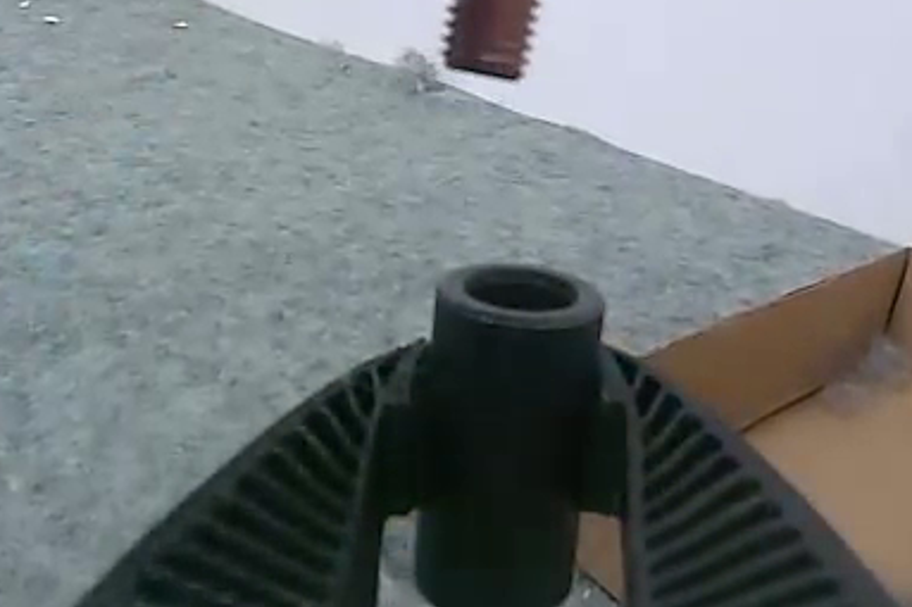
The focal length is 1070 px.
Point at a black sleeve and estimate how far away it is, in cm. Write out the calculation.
Location: (506, 439)
Edges: (418, 440), (603, 447)
Apparent span = √((603 - 418)² + (447 - 440)²) = 185 px
Actual span ≈ 2.0 cm
Distance = focal length × actual span / apparent span = 1070 × 2.0 / 185 = 11.6 cm
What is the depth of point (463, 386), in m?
0.114
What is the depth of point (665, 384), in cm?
11.7
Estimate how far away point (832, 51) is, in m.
0.468
